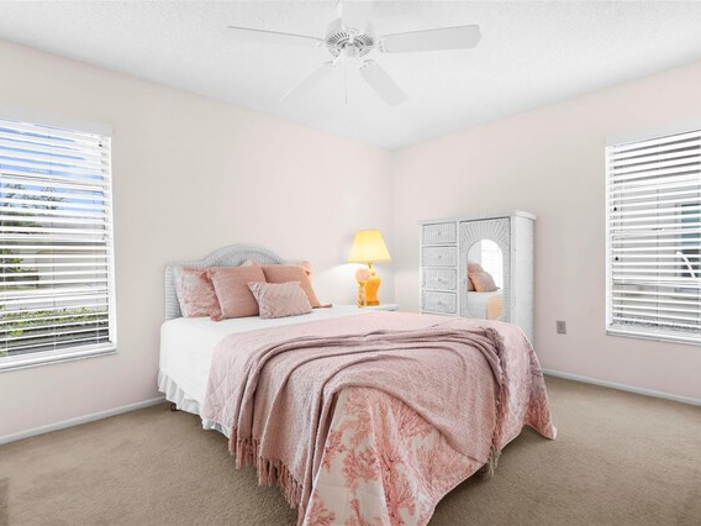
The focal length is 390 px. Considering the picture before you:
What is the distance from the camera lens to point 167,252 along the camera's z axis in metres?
3.08

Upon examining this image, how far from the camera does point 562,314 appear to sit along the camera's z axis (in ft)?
11.9

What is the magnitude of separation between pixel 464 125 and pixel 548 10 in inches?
74.8

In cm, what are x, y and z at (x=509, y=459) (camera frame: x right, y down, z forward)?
(86, 107, 214)

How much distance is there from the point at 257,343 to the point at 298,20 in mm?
1857

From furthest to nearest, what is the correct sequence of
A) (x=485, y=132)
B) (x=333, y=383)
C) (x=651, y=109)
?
(x=485, y=132) > (x=651, y=109) > (x=333, y=383)

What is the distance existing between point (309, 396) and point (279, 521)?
618mm

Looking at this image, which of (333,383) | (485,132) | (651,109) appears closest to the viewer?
(333,383)

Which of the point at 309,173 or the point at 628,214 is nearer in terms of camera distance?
the point at 628,214

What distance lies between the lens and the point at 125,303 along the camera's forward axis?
2864mm

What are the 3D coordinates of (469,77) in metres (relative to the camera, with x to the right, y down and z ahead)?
(0.92, -1.44, 3.06)

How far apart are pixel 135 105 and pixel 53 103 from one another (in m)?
0.52

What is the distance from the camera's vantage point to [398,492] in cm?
139

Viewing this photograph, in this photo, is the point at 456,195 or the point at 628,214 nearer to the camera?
the point at 628,214

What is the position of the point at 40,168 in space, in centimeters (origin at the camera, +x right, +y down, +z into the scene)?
(-207, -63, 255)

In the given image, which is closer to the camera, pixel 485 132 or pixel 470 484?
pixel 470 484

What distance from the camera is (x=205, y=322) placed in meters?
2.70

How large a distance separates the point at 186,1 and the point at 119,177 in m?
1.35

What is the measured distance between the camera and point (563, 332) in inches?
142

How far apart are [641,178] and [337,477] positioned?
11.2 ft

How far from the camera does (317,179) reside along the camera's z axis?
4210 millimetres

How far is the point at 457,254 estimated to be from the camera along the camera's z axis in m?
3.87

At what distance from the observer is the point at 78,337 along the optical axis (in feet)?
8.93
